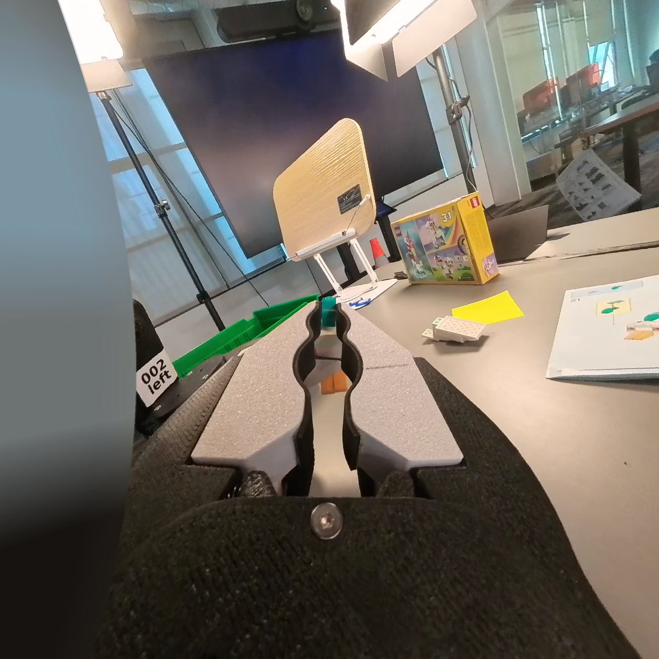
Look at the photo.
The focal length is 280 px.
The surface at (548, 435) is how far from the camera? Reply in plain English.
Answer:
From the lens, the surface at (548, 435) is about 19.0 cm away.
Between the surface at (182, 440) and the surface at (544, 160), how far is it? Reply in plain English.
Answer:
The distance separating the surface at (544, 160) and the surface at (182, 440) is roughly 628.8 cm.
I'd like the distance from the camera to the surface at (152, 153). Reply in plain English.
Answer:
From the viewpoint of this photo, the surface at (152, 153) is 251.6 cm away.
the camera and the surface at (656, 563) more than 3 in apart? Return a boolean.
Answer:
true
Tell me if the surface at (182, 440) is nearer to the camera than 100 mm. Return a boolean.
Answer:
true
